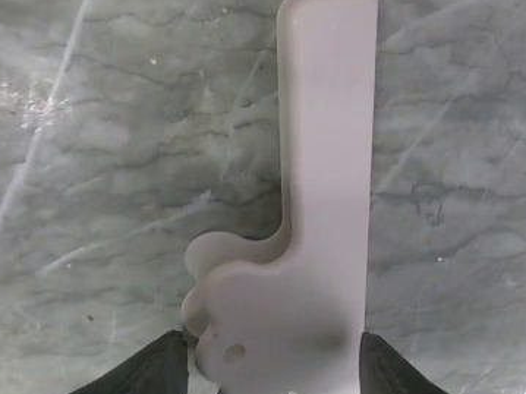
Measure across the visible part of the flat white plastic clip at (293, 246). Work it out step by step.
True size ≈ 4.2 cm
Endpoints: (192, 242), (366, 249)
Apparent size = sqrt((366 - 192)^2 + (249 - 242)^2) = 174 px
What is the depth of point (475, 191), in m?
0.14
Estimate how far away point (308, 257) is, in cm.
13.3
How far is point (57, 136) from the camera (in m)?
0.12
